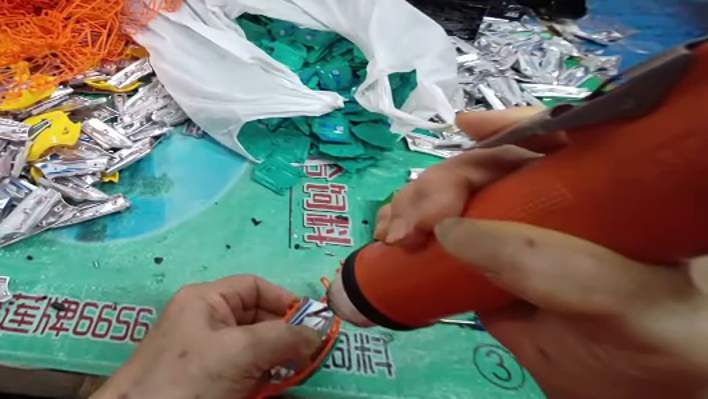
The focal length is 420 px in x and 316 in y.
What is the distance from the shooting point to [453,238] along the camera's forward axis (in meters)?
0.13

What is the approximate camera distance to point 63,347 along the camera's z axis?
275 millimetres

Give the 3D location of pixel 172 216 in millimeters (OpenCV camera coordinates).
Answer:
(-149, 23, 349)

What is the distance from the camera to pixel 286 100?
1.207 feet

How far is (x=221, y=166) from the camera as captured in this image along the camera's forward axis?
15.39 inches

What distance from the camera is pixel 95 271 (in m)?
0.30

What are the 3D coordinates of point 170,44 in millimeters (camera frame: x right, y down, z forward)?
(-181, -205, 375)

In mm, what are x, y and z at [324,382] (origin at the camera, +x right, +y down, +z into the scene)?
(-25, 145, 320)

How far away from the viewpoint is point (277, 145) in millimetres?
414

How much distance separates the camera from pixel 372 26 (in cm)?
41.0

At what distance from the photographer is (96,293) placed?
0.30 meters

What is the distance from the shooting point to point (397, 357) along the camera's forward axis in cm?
34.6
